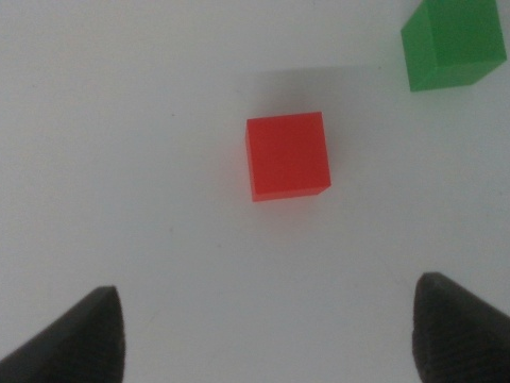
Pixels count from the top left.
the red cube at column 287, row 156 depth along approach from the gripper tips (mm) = 192
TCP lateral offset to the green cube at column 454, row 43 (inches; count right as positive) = 5.0
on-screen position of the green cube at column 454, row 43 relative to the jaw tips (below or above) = above
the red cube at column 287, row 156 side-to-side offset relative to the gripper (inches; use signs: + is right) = 0.6
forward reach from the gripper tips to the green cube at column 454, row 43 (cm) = 23.4
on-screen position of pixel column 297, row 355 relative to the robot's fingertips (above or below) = below
